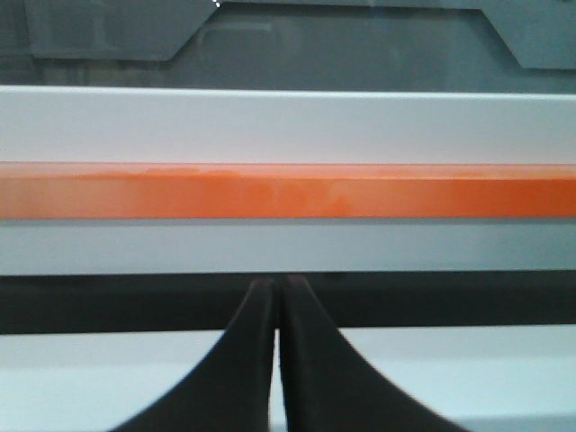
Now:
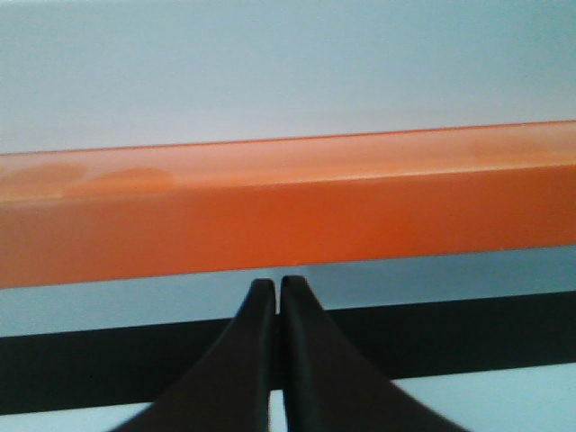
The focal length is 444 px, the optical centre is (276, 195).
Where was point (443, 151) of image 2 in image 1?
[377, 168]
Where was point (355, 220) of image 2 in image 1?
[332, 195]
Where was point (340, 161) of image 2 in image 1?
[326, 169]
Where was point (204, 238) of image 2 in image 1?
[258, 199]
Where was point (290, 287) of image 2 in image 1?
on the gripper
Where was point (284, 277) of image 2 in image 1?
on the gripper
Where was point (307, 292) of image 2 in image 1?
on the gripper
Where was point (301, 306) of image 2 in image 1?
on the gripper
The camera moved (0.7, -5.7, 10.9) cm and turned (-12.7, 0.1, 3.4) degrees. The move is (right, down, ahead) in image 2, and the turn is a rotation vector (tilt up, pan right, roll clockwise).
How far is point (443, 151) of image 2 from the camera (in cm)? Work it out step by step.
Match in image 1: (377, 168)
Lens distortion: small
Corrected for the turn = (377, 168) rotated by (12.7, -0.1, -3.4) degrees = (375, 60)
Parallax in y = 60 - 151 = -91 px
Pixels from centre = 60 - 195 = -135 px
Depth = (focal length * move down - pixels from centre * move ahead) / parallax = (444 * (-5.7) - (-135) * 10.9) / (-91) = (-2530.8 - (-1471.5)) / (-91) = -1059.3 / (-91) = 11.6 cm
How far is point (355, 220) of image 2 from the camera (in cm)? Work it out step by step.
Match in image 1: (332, 195)
Lens distortion: small
Corrected for the turn = (332, 195) rotated by (12.7, -0.1, -3.4) degrees = (330, 92)
Parallax in y = 92 - 220 = -128 px
Pixels from centre = 92 - 195 = -103 px
Depth = (focal length * move down - pixels from centre * move ahead) / parallax = (444 * (-5.7) - (-103) * 10.9) / (-128) = (-2530.8 - (-1122.7)) / (-128) = -1408.1 / (-128) = 11.0 cm
